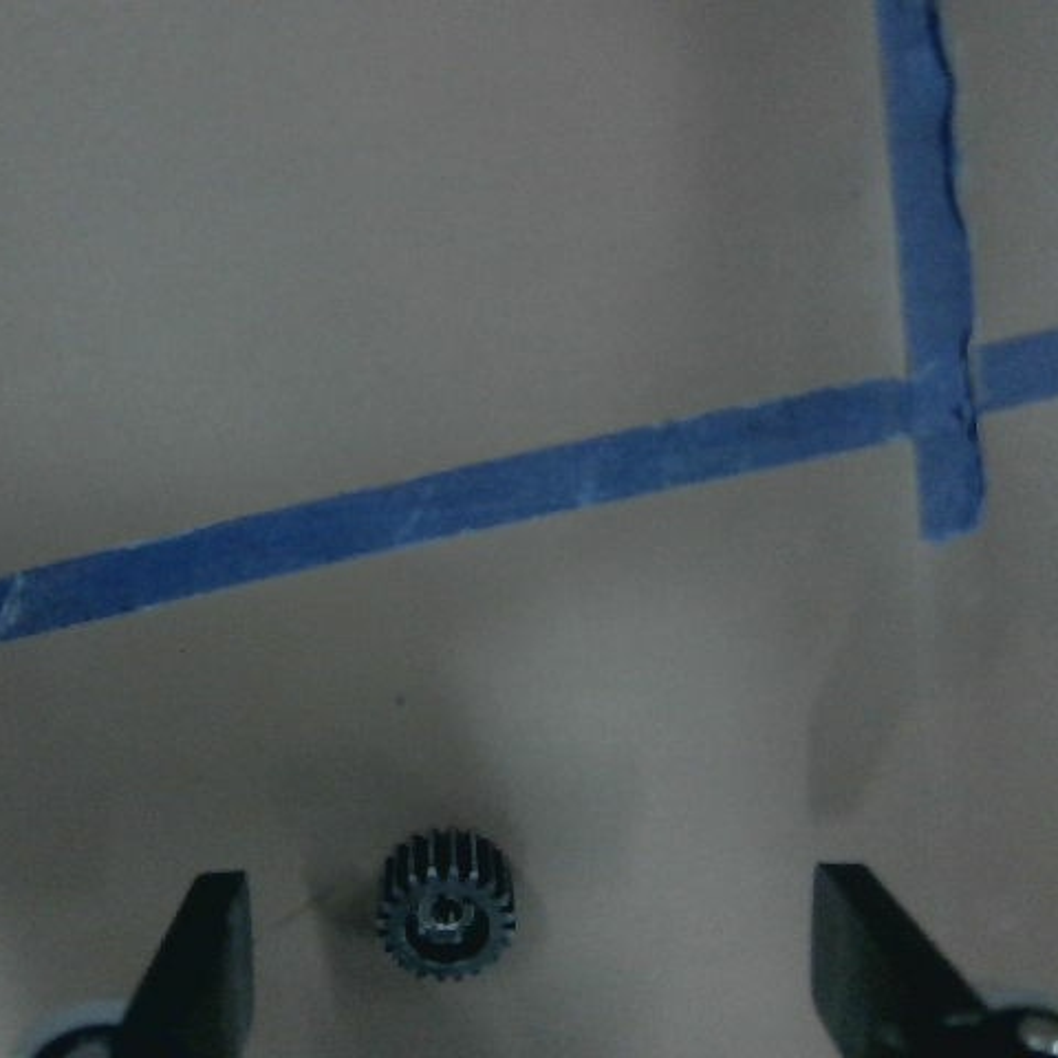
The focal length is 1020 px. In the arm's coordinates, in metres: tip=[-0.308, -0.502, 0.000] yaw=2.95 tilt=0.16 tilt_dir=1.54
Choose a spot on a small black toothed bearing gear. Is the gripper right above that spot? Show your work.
Small black toothed bearing gear: at (448, 887)
Where the gripper would land: (522, 877)
Error right in the image ≈ -0.013 m
Error up in the image ≈ 0.002 m
Image right, in the arm's axes = (cos(yaw), sin(yaw)) = (cos(2.95), sin(2.95)) = (-0.982, 0.190)
Image up, in the arm's axes = (-sin(yaw), cos(yaw)) = (-0.190, -0.982)
Move = error right × image right + error up × image up = -0.013 × (-0.982, 0.190) + 0.002 × (-0.190, -0.982) = (0.012, -0.004) m
Goal = tip + move = (-0.308, -0.502) + (0.012, -0.004) = (-0.296, -0.506) m
Distance to move = √(0.012² + (-0.004)²) = 0.013 m
Lined up (within 0.02 m)? 0.013 < 0.02, so yes
